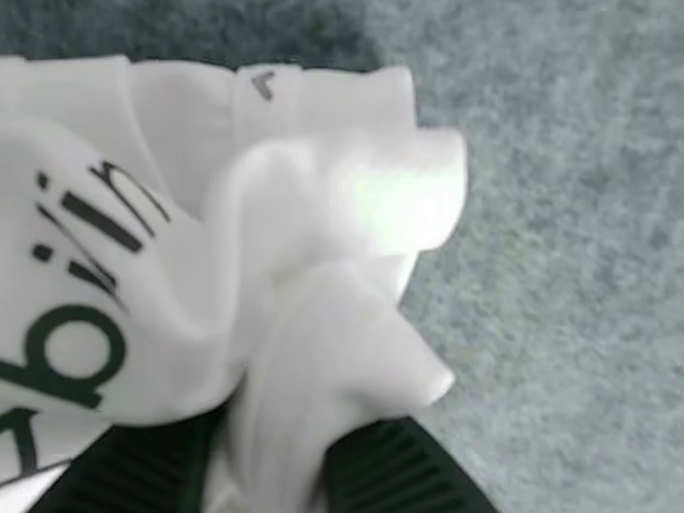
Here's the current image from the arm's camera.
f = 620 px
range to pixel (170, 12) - 10.7 centimetres
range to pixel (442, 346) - 12.9 centimetres
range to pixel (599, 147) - 11.9 centimetres
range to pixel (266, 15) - 10.8 centimetres
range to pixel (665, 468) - 14.0 centimetres
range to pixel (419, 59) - 11.2 centimetres
